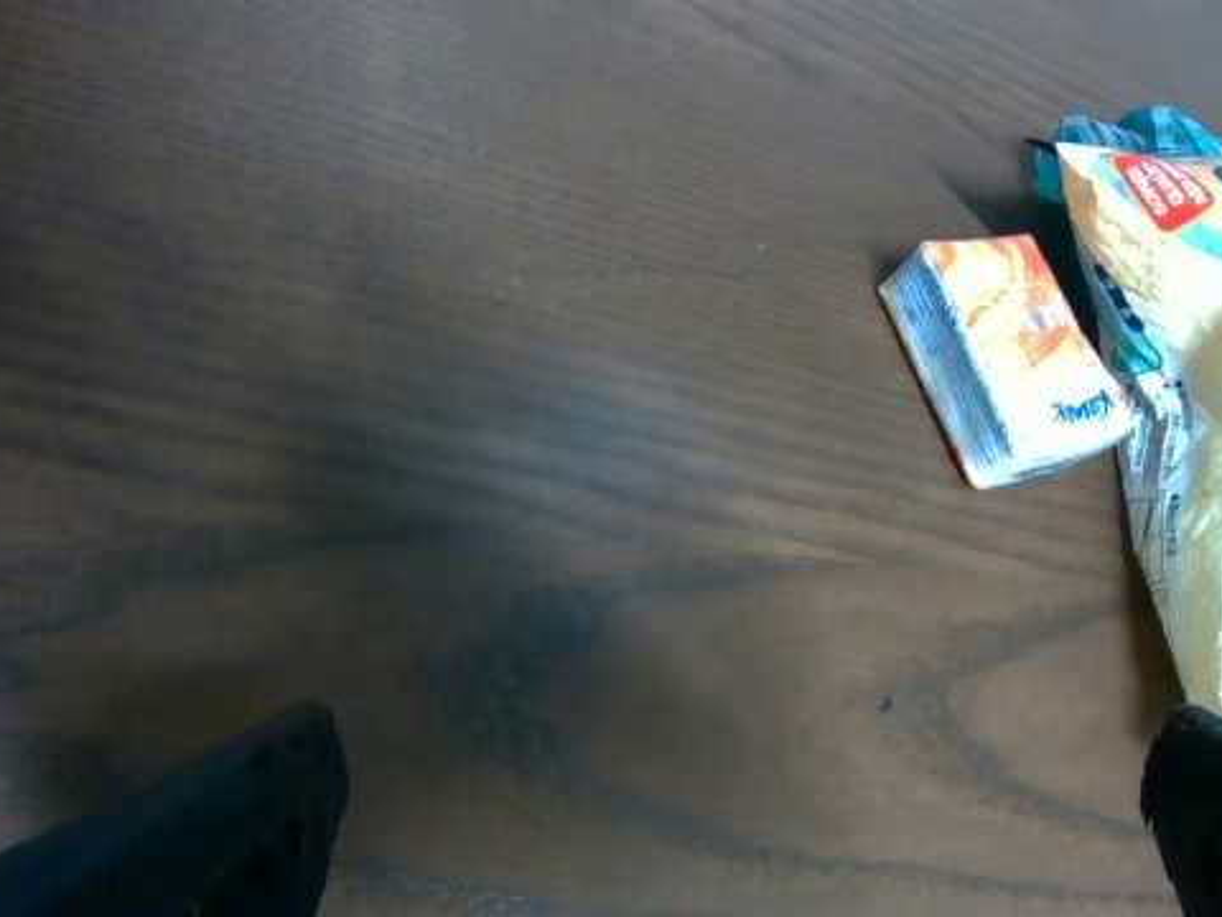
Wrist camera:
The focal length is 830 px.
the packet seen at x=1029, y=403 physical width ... 52 mm
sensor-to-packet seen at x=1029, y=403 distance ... 235 mm
